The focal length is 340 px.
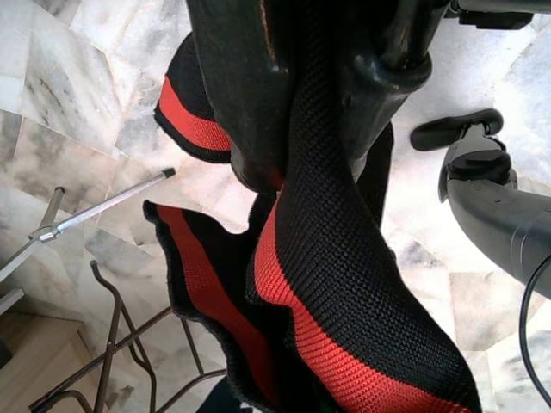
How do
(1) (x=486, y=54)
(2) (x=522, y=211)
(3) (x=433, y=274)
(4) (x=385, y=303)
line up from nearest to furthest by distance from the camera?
(4) (x=385, y=303)
(2) (x=522, y=211)
(1) (x=486, y=54)
(3) (x=433, y=274)

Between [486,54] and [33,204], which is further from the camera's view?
[33,204]

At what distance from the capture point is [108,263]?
126.3 cm

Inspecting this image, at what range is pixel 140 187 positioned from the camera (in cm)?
95.6

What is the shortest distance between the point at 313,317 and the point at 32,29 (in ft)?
3.903

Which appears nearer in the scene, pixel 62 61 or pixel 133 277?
pixel 62 61

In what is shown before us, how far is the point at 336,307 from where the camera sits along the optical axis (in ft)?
0.198

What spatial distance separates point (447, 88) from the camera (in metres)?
0.739

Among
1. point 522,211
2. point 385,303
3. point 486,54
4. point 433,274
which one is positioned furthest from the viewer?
point 433,274

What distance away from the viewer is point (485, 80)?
0.719 meters

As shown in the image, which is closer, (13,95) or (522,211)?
(522,211)

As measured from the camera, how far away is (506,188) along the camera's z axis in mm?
424

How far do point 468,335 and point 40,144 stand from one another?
148.5 cm

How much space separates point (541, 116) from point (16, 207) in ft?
5.328

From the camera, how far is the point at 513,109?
0.734m

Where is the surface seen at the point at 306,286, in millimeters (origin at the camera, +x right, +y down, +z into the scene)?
(6, 13, 62)

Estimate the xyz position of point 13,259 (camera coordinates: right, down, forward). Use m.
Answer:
(-0.599, 0.107, 0.770)

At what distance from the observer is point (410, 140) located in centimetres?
80.4

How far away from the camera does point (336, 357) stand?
6.7 centimetres

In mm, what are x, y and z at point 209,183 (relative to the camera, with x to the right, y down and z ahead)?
(-194, -86, 1005)

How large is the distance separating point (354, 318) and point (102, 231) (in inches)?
50.62

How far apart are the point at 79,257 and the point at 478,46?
4.583 feet

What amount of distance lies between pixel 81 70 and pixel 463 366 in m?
1.115
